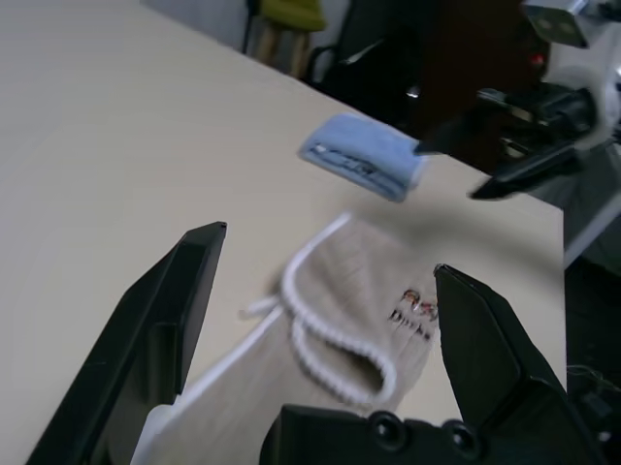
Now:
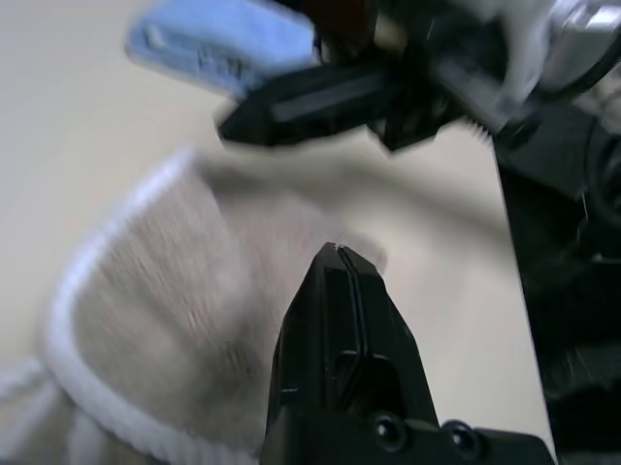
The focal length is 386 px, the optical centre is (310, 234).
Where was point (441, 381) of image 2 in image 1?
hidden
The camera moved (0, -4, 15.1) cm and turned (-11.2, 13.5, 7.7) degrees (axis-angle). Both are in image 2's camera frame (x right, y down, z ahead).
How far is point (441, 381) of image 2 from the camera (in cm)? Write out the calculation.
In image 1: hidden, so can't triangulate
Depth by eye ~ 19.7 cm
